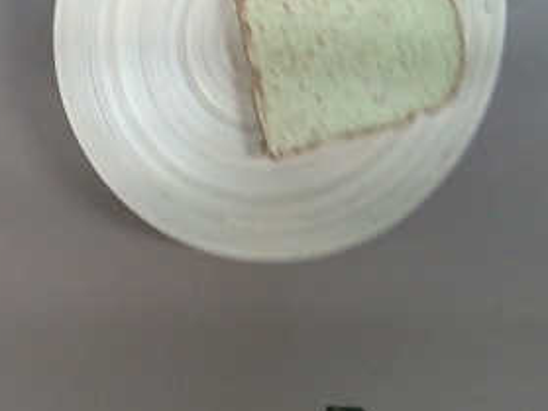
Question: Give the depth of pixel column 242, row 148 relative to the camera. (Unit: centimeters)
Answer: 54.3 cm

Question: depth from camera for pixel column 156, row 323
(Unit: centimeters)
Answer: 57.6 cm

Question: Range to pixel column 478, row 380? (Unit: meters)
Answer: 0.668 m

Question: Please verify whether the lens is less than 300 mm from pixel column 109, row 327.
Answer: nope

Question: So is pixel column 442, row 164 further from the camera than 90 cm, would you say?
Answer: nope

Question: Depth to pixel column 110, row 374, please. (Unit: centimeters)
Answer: 57.6 cm

